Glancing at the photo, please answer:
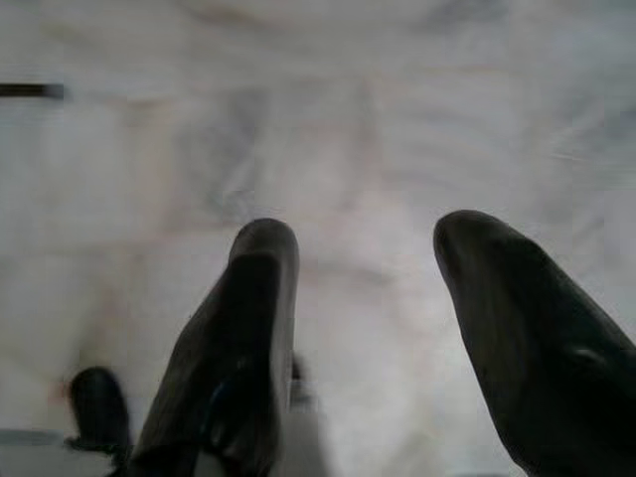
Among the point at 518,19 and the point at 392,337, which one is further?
the point at 518,19

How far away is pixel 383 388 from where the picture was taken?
628 mm

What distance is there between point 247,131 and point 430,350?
492 millimetres

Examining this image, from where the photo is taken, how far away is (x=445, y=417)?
62.0 centimetres

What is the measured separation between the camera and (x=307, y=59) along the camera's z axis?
0.79 m

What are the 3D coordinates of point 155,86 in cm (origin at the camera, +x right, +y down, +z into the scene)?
(-32.1, -29.0, 78.0)

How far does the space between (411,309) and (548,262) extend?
0.60m

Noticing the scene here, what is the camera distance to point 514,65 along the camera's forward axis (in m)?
0.80

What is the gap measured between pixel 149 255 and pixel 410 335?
1.463 ft

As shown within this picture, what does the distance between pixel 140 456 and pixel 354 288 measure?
593mm

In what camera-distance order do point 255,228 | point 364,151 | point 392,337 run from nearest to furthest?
1. point 255,228
2. point 392,337
3. point 364,151

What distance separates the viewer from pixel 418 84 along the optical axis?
78.1 cm

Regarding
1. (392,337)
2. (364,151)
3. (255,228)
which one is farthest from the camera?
(364,151)

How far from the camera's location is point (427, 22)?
0.81 metres

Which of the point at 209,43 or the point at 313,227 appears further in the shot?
the point at 209,43

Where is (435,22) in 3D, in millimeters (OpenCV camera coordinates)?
(234, -431, 807)

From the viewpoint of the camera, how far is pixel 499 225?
0.09 meters

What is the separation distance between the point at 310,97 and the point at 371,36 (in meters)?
0.19

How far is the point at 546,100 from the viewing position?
0.79 meters

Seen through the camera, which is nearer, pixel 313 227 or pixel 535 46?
pixel 313 227

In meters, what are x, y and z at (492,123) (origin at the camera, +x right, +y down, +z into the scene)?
(0.334, -0.216, 0.775)

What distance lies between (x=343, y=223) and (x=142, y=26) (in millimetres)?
586

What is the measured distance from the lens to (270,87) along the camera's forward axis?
0.77 metres
